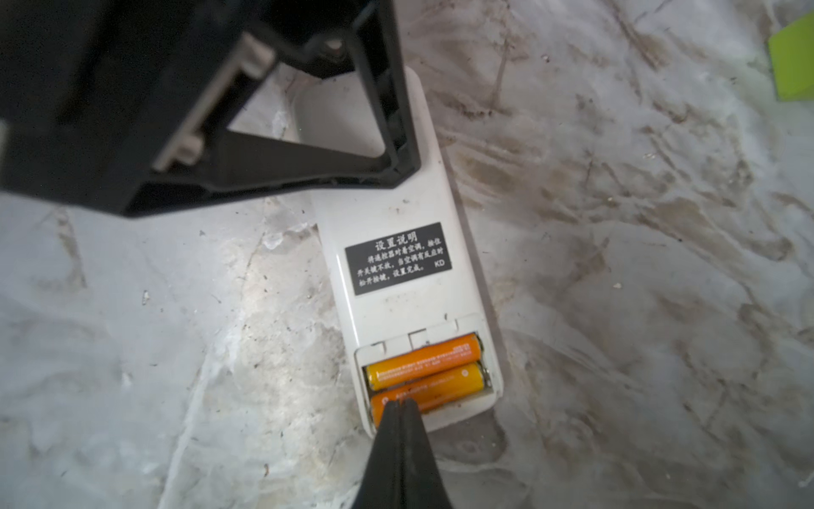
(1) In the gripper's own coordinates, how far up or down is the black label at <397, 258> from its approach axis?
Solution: 3.8 centimeters up
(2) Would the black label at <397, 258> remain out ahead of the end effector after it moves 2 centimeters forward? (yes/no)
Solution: Yes
